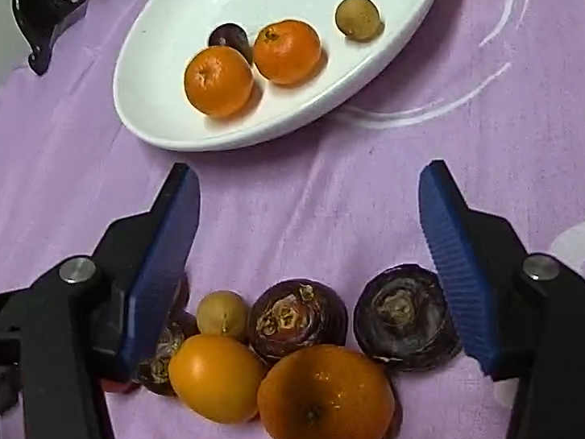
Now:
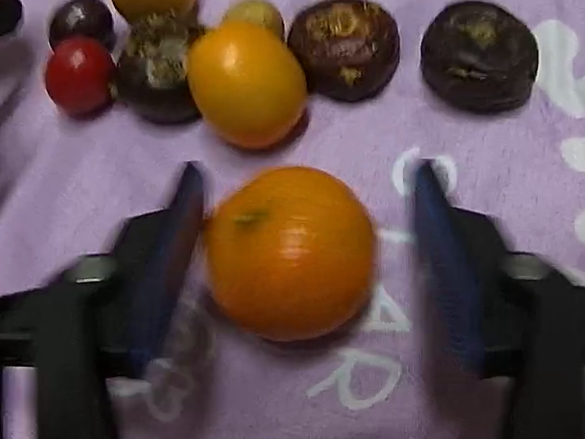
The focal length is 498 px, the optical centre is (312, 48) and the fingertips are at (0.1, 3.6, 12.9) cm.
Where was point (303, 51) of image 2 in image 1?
[259, 347]
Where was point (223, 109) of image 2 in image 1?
[202, 409]
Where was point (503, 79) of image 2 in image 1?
[422, 358]
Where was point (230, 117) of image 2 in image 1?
[208, 411]
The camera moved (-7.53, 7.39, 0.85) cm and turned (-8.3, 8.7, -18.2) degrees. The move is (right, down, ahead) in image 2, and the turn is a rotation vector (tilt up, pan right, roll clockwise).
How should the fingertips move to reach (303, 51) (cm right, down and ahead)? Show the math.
In image 1: (259, 347)
Lens distortion: too large to triangulate
Depth by eye ≈ 16.8 cm
Right of the camera = (x - centre x) · depth / focal length = (303 - 312) · 16.8 / 498 = -0.3 cm
Down from the camera = (y - centre y) · depth / focal length = (51 - 48) · 16.8 / 498 = 0.1 cm
From the fingertips = (right, down, depth) - fingertips = (-0.3, 0.1, 16.8) - (0.1, 3.6, 12.9) = (-0.4, -3.5, 3.9) cm
Between the fingers? no
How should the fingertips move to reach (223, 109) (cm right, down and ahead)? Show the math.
In image 1: (202, 409)
Lens distortion: too large to triangulate
Depth by eye ≈ 14.6 cm
Right of the camera = (x - centre x) · depth / focal length = (223 - 312) · 14.6 / 498 = -2.6 cm
Down from the camera = (y - centre y) · depth / focal length = (109 - 48) · 14.6 / 498 = 1.8 cm
From the fingertips = (right, down, depth) - fingertips = (-2.6, 1.8, 14.6) - (0.1, 3.6, 12.9) = (-2.7, -1.8, 1.7) cm
Between the fingers? no
